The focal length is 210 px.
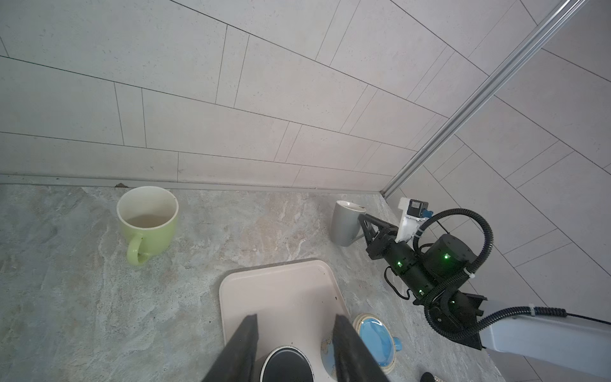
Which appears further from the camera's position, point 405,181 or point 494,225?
point 405,181

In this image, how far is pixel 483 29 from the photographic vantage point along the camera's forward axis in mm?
505

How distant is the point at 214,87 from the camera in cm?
41.0

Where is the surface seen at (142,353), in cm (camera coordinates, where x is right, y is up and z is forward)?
(-22.6, -20.7, 31.4)

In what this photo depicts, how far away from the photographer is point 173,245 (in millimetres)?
425

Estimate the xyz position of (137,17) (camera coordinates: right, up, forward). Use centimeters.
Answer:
(-22.7, 25.2, 30.7)

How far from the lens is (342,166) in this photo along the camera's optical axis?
0.727 meters

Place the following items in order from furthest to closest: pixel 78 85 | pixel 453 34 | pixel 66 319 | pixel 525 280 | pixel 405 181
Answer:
pixel 405 181 > pixel 525 280 > pixel 453 34 > pixel 78 85 > pixel 66 319

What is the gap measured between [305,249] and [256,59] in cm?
40.9

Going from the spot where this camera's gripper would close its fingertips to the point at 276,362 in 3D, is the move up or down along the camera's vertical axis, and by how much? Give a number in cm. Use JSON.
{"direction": "down", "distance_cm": 15.3}

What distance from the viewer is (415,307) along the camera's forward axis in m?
0.588

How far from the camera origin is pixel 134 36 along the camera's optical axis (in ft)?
1.054

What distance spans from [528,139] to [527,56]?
0.209 metres

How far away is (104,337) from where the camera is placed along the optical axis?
1.009 ft

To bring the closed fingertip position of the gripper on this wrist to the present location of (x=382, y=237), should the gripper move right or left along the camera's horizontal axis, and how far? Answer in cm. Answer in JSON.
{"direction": "right", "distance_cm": 18.8}

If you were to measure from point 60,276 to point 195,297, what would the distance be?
0.201m

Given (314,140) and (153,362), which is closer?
(153,362)

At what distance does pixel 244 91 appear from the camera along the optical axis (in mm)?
435

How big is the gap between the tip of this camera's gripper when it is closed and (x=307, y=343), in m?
0.380

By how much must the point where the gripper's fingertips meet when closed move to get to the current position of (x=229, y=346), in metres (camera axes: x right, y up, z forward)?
(-0.021, 0.005, -0.022)

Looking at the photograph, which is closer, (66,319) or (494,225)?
(66,319)

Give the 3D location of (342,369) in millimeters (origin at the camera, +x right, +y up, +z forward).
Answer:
(17, -55, 75)

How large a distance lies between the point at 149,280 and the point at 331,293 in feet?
1.223

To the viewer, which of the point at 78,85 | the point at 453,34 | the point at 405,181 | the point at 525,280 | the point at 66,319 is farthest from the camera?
the point at 405,181

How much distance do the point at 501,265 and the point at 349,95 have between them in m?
0.644

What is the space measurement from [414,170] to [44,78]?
3.262 ft

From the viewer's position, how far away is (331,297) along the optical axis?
0.495 metres
